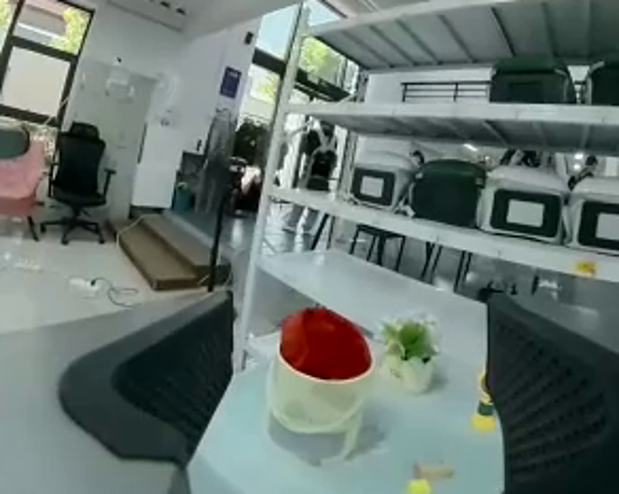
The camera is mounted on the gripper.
[request] distance from camera to pixel (401, 408)? Tell me briefly.
[reply] About 73 centimeters from the camera.
[request] Order the bucket at pixel (319, 391) and pixel (170, 54) by distance to the camera: which is closest? Tell me briefly.
[reply] Should be the bucket at pixel (319, 391).
[request] Distance of the bucket at pixel (319, 391) relative to pixel (567, 196)? Tell me briefly.
[reply] It's about 95 centimeters.
[request] camera to pixel (302, 85) distance pls
Tell me briefly.
[reply] Somewhere near 562 centimeters.
[request] What depth does the camera see pixel (348, 274) at? Tell me briefly.
[reply] 166 centimeters, roughly.
